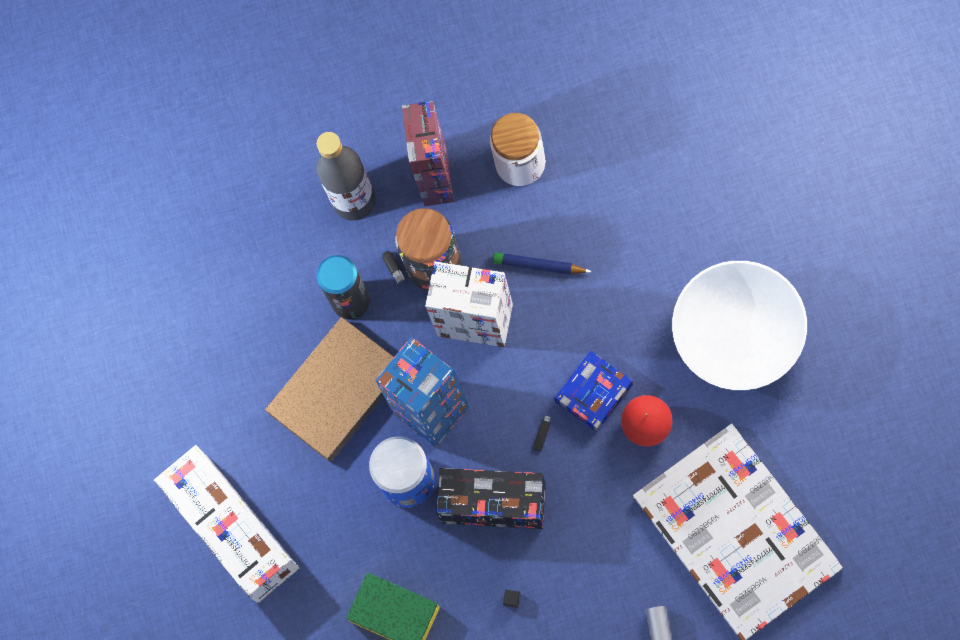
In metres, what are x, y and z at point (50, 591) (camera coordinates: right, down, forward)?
(-0.570, 0.360, 2.881)

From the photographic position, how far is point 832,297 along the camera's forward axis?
2895 millimetres

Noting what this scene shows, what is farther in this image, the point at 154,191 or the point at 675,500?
the point at 154,191

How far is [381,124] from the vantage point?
3.01 m

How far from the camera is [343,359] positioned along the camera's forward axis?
2.90 metres

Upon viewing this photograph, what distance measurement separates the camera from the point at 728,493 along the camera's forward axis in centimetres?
282.3

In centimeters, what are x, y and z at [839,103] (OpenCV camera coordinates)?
(49.1, -29.6, 296.5)

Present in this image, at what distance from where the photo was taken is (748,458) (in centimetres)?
283.3

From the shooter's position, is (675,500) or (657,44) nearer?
(675,500)

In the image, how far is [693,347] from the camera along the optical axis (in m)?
2.88

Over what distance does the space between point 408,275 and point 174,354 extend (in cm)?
33.7

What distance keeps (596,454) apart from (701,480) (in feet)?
0.47

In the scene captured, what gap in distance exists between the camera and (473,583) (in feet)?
9.30

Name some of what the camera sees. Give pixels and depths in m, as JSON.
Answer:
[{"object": "block", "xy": [511, 598], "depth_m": 2.807}, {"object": "box", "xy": [427, 153], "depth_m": 2.802}]

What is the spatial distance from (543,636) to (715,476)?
1.001 feet

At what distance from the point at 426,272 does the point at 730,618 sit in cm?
59.6

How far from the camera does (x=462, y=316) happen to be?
2795mm
